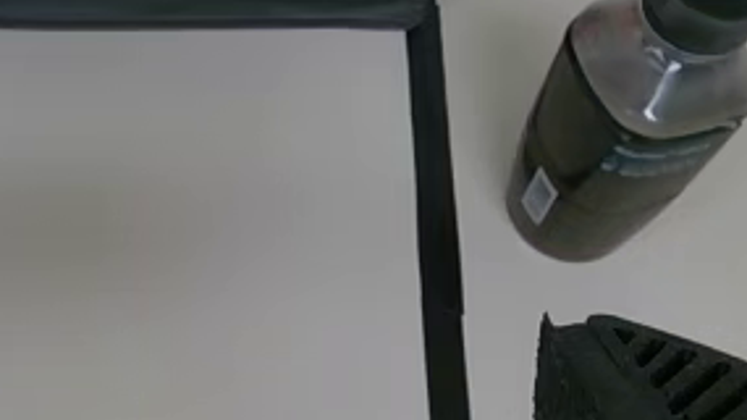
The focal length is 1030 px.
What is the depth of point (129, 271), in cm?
47.4
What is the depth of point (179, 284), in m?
0.472
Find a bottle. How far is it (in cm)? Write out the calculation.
Pixel: (651, 80)
Opposite edges: (569, 33), (707, 158)
Span in pixels = sqrt((707 - 569)**2 + (158 - 33)**2) = 186 px
Physical span ~ 7.2 cm
Depth = focal length * physical span / span in pixels = 1030 * 7.2 / 186 = 39.9 cm
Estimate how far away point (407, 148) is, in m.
0.509
